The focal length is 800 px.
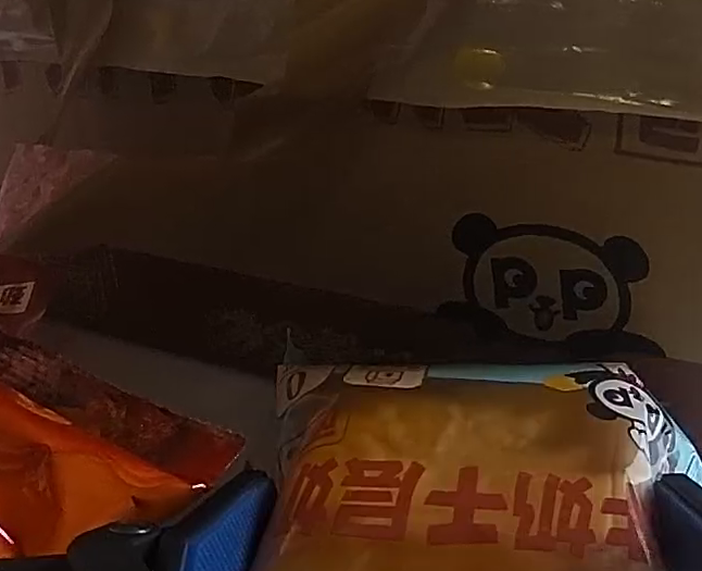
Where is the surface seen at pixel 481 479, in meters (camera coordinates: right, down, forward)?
(0.020, 0.030, 0.122)

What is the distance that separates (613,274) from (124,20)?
0.449ft

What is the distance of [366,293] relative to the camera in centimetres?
21.1

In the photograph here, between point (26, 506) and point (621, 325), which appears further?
point (621, 325)

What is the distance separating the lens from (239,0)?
0.589 ft

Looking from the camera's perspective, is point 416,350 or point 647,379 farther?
point 416,350

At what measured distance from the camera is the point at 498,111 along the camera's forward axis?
0.171 m

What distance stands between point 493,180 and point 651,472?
80 millimetres

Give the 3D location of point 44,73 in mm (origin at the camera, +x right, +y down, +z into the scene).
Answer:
(-92, -62, 222)

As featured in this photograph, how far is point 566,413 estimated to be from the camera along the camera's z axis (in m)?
0.132

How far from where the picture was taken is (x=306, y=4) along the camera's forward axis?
0.564 ft

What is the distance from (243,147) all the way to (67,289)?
0.118 metres

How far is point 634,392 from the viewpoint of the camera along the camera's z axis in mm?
137

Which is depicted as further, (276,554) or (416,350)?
(416,350)

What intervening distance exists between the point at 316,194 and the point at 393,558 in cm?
10.8

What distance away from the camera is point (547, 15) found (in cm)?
15.3

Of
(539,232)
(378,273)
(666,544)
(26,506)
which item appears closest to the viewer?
(666,544)

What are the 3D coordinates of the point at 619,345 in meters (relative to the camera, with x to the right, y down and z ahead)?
(0.064, 0.014, 0.186)

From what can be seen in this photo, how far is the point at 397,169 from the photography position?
187 mm

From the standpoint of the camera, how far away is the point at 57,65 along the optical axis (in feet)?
0.710

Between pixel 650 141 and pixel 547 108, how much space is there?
23 millimetres

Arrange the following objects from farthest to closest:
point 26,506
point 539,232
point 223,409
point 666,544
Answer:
point 223,409 > point 539,232 > point 26,506 > point 666,544
